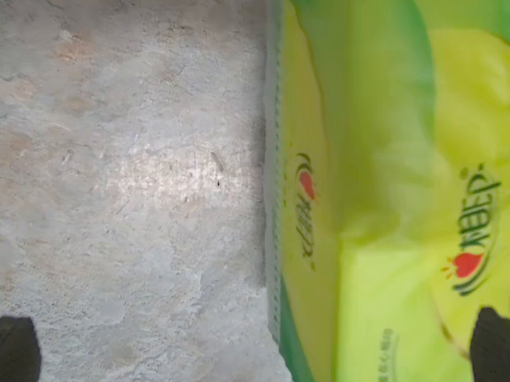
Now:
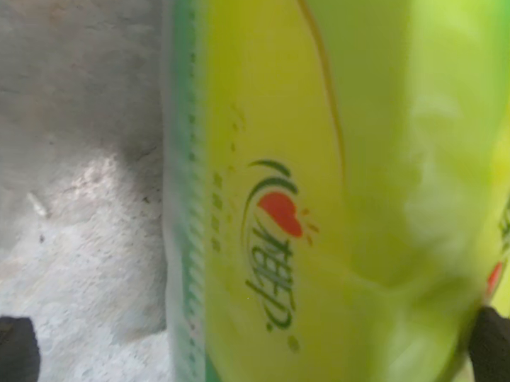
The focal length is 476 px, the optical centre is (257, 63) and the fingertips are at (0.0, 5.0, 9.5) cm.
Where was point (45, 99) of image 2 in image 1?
[219, 96]
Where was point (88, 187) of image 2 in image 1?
[246, 153]
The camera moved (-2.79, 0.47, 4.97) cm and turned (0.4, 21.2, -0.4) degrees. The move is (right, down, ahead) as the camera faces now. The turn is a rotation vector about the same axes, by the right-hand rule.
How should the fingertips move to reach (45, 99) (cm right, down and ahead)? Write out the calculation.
Same point in image 1: (219, 96)
Lens distortion: small
Corrected for the turn = (219, 96) rotated by (-0.4, -21.2, 0.4) degrees = (27, 102)
Disparity in x = 27 - 45 = -18 px
Pixels from centre = 27 - 257 = -230 px
Depth = (focal length · move right - pixels from centre · move ahead) / disparity = (476 · (-2.79) - (-230) · 4.97) / (-18) = (-1328.04 - (-1143.1)) / (-18) = -184.94 / (-18) = 10.3 cm
Right of the camera = (x - centre x) · depth / focal length = (45 - 257) · 10.3 / 476 = -4.6 cm
Down from the camera = (y - centre y) · depth / focal length = (99 - 63) · 10.3 / 476 = 0.8 cm
From the fingertips = (right, down, depth) - fingertips = (-4.6, 0.8, 10.3) - (0.0, 5.0, 9.5) = (-4.6, -4.2, 0.8) cm
Is that point where the fingertips would close? no
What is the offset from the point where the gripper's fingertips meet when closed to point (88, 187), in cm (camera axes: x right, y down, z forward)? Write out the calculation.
Same point in image 1: (246, 153)
Lens distortion: small
Corrected for the turn = (246, 153) rotated by (-0.4, -21.2, 0.4) degrees = (59, 163)
Disparity in x = 59 - 88 = -29 px
Pixels from centre = 59 - 257 = -198 px
Depth = (focal length · move right - pixels from centre · move ahead) / disparity = (476 · (-2.79) - (-198) · 4.97) / (-29) = (-1328.04 - (-984.06)) / (-29) = -343.98 / (-29) = 11.9 cm
Right of the camera ≈ -4.2 cm
Down from the camera ≈ 2.9 cm
From the fingertips = (right, down, depth) - fingertips = (-4.2, 2.9, 11.9) - (0.0, 5.0, 9.5) = (-4.2, -2.1, 2.4) cm
Is that point where the fingertips would close? no
